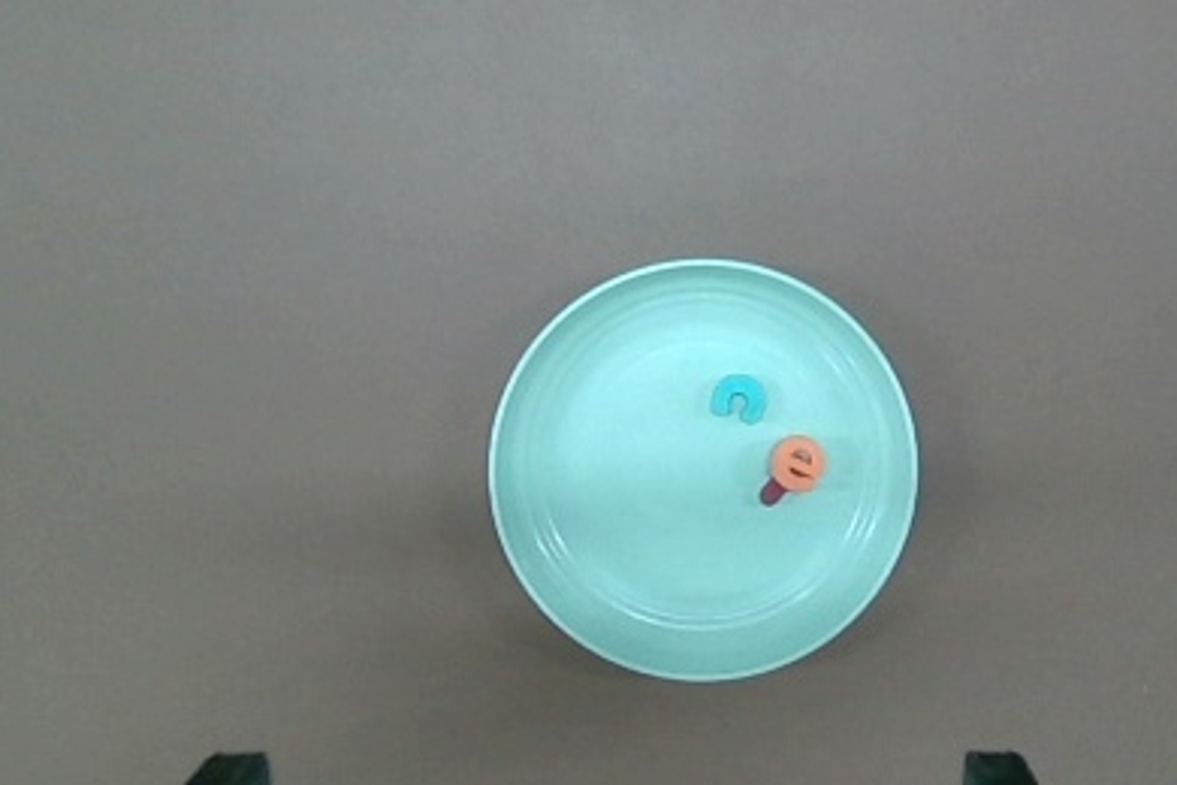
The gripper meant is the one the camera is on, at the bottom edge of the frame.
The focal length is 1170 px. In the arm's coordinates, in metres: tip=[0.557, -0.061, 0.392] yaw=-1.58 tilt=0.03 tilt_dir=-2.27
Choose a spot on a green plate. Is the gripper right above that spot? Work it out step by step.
Green plate: pixel (596, 566)
Spot straight below the gripper: (652, 378)
Gap right in the image ≈ -0.029 m
Gap up in the image ≈ -0.089 m
Image right, in the arm's axes = (cos(yaw), sin(yaw)) = (cos(-1.58), sin(-1.58)) = (-0.009, -1.000)
Image up, in the arm's axes = (-sin(yaw), cos(yaw)) = (1.000, -0.009)
Move = gap right × image right + gap up × image up = -0.029 × (-0.009, -1.000) + (-0.089) × (1.000, -0.009) = (-0.089, 0.030) m
Goal = tip + move = (0.557, -0.061) + (-0.089, 0.030) = (0.468, -0.031) m
Distance to move = √((-0.089)² + 0.030²) = 0.094 m
Lined up (within 0.02 m)? 0.094 ≥ 0.02, so no
